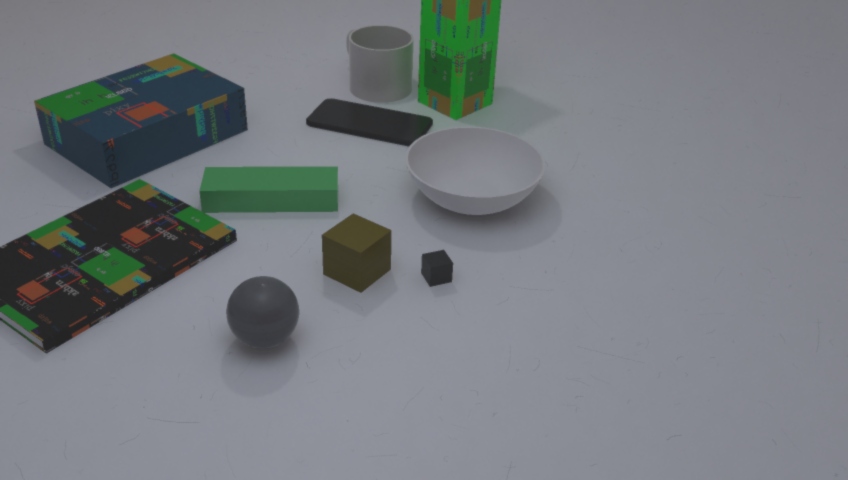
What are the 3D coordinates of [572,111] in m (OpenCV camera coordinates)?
(0.207, -0.179, 1.272)

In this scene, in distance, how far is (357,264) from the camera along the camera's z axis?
0.907m

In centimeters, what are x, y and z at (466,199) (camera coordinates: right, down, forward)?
(4.6, -4.4, 99.0)

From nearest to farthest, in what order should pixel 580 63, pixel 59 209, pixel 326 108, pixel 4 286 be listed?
pixel 4 286
pixel 59 209
pixel 326 108
pixel 580 63

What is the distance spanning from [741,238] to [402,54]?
50.9 cm

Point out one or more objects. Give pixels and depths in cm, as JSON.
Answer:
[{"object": "block", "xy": [269, 189], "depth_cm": 102.4}, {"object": "mug", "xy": [380, 66], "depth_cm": 124.2}]

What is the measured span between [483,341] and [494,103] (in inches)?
19.89

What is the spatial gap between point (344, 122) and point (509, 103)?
9.52 inches

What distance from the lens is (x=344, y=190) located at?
42.64 inches

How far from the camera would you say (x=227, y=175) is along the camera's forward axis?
104.6 cm

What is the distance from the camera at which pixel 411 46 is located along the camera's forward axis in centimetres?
125.7

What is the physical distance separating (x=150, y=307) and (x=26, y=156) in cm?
35.8

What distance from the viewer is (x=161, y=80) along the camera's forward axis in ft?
3.830

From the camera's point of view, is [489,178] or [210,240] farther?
[489,178]

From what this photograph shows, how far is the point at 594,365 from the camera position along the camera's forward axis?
849 millimetres

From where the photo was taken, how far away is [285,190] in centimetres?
102.4

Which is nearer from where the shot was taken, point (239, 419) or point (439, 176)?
point (239, 419)

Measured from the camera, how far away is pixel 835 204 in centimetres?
109.6
